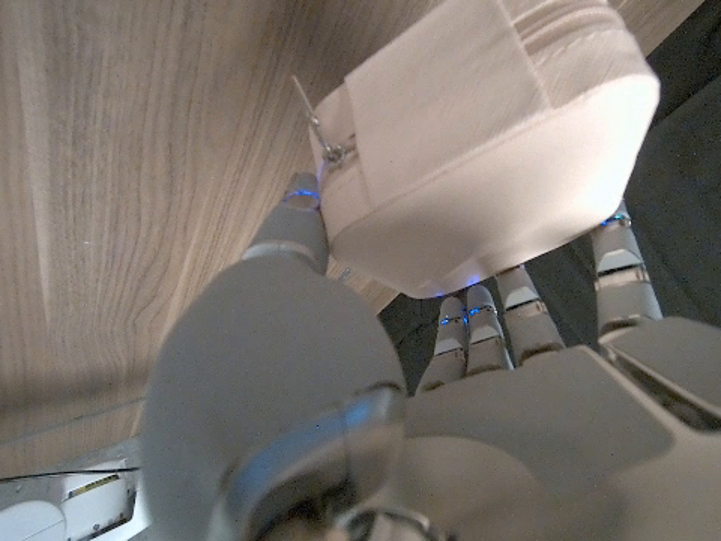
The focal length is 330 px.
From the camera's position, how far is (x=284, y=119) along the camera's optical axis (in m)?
0.311

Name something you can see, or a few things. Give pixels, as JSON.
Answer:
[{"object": "jewelry box", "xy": [475, 143]}]

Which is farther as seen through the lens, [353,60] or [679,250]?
[679,250]

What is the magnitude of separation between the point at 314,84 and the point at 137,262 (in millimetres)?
247

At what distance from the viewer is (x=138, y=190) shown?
303 mm

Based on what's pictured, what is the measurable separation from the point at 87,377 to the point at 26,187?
0.354 metres

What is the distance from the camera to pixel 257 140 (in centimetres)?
31.7

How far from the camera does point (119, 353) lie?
49.8 centimetres

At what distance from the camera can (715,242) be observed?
48.5 centimetres

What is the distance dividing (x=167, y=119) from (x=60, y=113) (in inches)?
2.26

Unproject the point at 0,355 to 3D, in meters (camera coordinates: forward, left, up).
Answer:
(0.389, 0.377, -0.084)

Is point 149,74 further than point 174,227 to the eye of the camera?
No

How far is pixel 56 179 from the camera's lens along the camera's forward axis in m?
0.266

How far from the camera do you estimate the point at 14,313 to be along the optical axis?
35.1 cm

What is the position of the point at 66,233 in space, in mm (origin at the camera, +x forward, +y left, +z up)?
(306, 242, 27)

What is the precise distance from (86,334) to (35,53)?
0.320m

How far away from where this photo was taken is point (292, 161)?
0.354 meters
